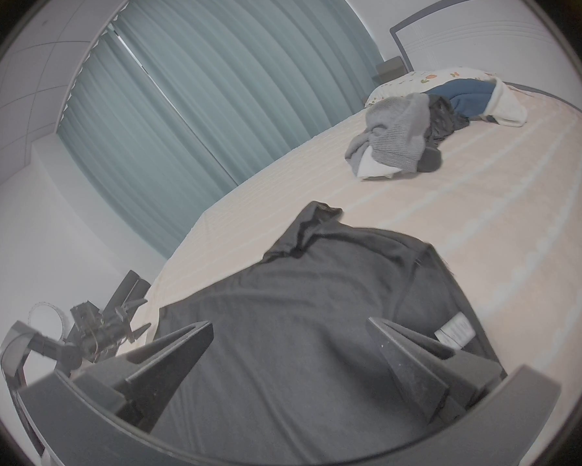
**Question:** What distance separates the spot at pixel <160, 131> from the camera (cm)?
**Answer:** About 115.5 cm.

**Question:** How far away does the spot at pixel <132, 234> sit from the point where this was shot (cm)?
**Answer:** Looks like 172.6 cm.

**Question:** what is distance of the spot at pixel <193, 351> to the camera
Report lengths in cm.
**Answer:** 6.5 cm from the camera.

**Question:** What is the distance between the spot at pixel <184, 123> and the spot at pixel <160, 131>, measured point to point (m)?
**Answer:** About 0.269 m.

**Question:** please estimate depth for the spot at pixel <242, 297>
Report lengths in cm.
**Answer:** Estimated at 25.9 cm.

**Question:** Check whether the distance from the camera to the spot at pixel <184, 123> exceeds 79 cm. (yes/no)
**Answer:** Yes.

